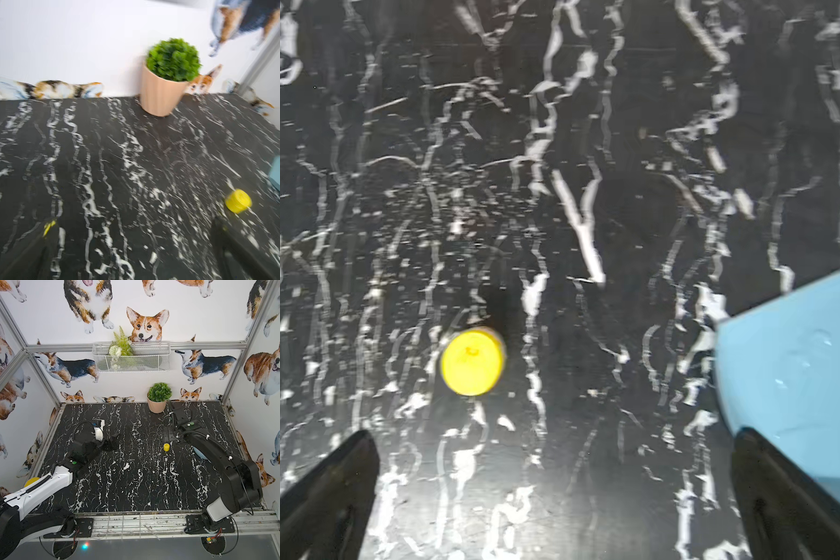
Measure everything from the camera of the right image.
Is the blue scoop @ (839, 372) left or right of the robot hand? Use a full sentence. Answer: Compared with the jaws, the blue scoop @ (839, 372) is off to the right.
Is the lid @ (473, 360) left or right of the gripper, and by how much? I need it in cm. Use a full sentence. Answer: The lateral shift required before the jaws line up with the lid @ (473, 360) is 4.7 cm to the left.
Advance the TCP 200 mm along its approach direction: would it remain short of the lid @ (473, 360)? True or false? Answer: False.
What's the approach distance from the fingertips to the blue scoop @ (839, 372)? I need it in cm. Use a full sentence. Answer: The along-axis distance from the fingertips to the blue scoop @ (839, 372) works out to 11.7 cm.
